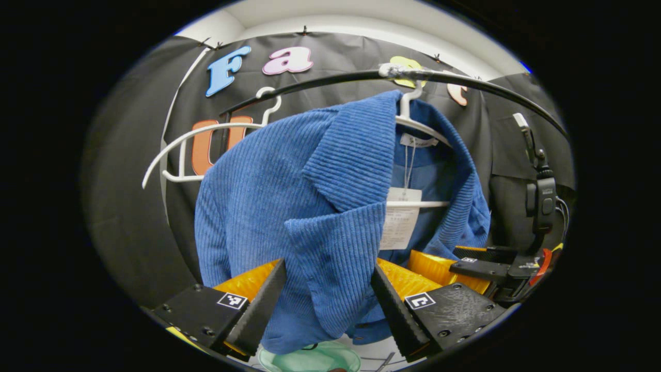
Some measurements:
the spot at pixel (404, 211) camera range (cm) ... 15.7
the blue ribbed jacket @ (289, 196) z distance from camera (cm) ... 11.7
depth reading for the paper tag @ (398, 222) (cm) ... 15.9
